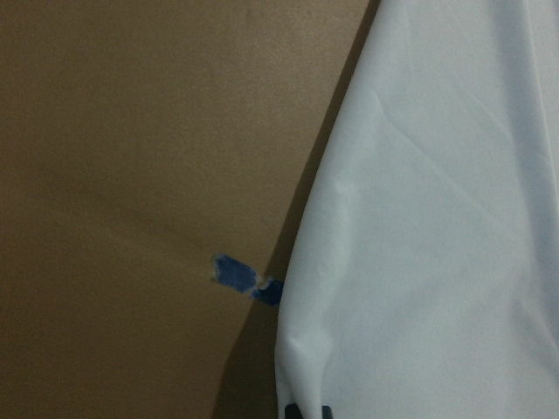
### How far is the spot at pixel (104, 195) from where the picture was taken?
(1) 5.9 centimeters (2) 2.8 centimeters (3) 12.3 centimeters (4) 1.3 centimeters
3

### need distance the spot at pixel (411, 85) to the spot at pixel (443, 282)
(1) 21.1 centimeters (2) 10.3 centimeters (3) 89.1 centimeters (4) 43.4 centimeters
2

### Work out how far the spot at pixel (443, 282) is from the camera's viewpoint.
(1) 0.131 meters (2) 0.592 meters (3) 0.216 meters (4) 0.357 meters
3

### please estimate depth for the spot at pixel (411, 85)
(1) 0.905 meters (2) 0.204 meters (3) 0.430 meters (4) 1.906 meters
2

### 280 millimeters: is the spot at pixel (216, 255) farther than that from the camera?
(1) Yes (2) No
2

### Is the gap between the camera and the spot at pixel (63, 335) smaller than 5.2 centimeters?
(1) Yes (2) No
2

